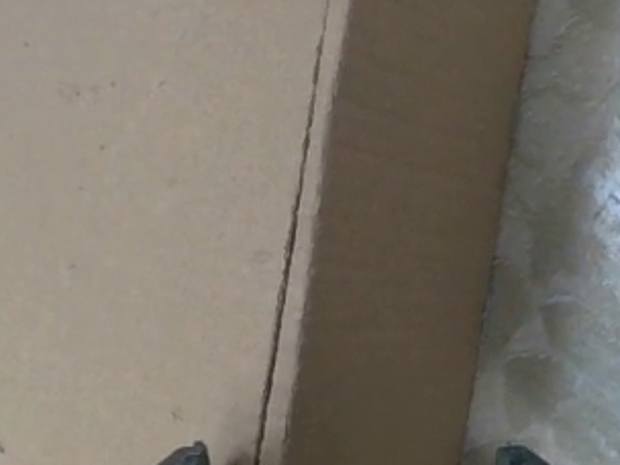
Q: The point at [178, 386] is how far from the camera?
A: 0.161 m
Q: Say the depth of the point at [341, 384].
A: 0.155 m
Q: What's the camera's distance to the point at [94, 109]?
A: 0.189 m
Q: distance camera the point at [549, 200]
A: 0.186 m
Q: Is the separation between the point at [231, 151] and the camera under 0.1 m?
A: no
Q: What's the as-the-crow-flies distance from the point at [451, 359] to the point at [94, 109]?
A: 0.091 m
Q: Give me the direct distance from the point at [341, 384] to the point at [178, 386].
A: 0.030 m
Q: So is the point at [451, 359] further from the camera than 0.08 m, would you say?
A: yes
